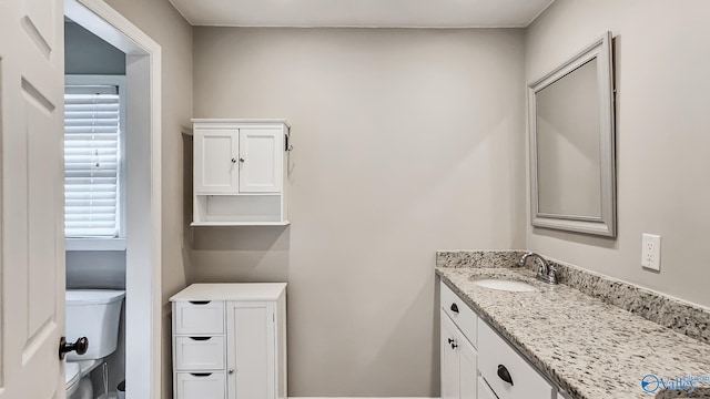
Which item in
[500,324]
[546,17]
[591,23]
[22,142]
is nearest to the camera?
[22,142]

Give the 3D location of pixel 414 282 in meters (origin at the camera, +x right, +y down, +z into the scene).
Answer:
(0.39, 0.55, 2.42)

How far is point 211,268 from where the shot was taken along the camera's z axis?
240 centimetres

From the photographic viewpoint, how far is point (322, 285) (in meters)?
2.42

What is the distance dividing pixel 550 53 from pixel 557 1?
0.27 metres

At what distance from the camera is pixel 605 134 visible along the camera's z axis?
159 cm

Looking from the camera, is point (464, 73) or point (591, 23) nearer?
point (591, 23)

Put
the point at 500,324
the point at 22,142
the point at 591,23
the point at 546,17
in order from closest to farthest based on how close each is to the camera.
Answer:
1. the point at 22,142
2. the point at 500,324
3. the point at 591,23
4. the point at 546,17

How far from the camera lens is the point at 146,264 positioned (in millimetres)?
1848

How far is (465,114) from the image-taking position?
2.41 m

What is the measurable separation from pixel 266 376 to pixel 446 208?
148 centimetres

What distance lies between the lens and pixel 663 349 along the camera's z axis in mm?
1078

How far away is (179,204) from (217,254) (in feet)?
1.38

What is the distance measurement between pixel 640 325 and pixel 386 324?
4.71ft

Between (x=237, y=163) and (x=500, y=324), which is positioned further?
(x=237, y=163)

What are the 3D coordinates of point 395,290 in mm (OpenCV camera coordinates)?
(269, 607, 2420)

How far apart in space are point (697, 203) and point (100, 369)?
10.4 ft

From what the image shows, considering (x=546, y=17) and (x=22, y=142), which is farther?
(x=546, y=17)

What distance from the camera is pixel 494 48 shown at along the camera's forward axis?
7.93ft

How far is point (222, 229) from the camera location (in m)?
2.40

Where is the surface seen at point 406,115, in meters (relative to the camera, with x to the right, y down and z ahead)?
(0.34, -0.55, 2.41)

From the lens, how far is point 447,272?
2.28 m

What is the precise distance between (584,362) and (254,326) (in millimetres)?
1585
